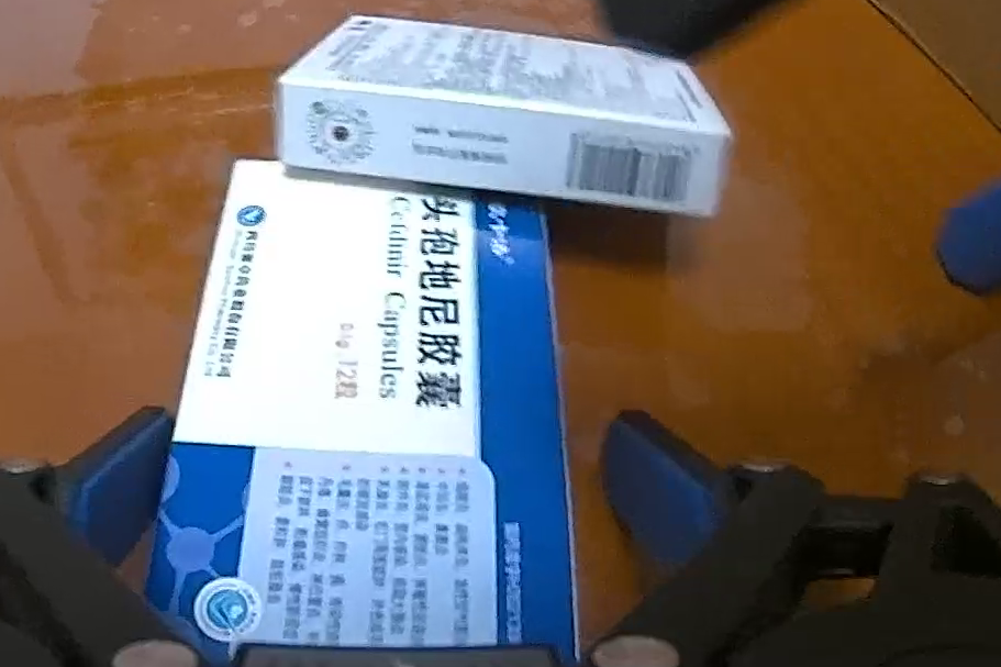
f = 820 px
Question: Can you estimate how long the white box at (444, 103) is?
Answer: 10.1 centimetres

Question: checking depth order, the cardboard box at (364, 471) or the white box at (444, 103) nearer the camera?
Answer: the cardboard box

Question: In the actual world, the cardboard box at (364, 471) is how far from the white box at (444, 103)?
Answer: 8.0 centimetres

